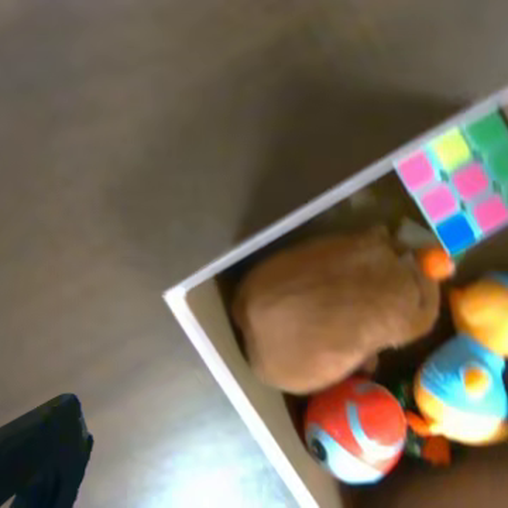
**Question:** Which way, up or down in its own camera frame, should the end effector shift to point directly at the red ball?
**Answer:** down

**Question:** Distance of the brown plush toy from the gripper fingertips, in inches? No need to be exact. Number only.
**Answer:** 6

**Question:** Which direction, left or right, aligns the end effector with the red ball?
**Answer:** right

**Question:** Along the approach vector, what's the offset from the TCP to the red ball, in inches? No need to be exact. Number only.
**Answer:** 4

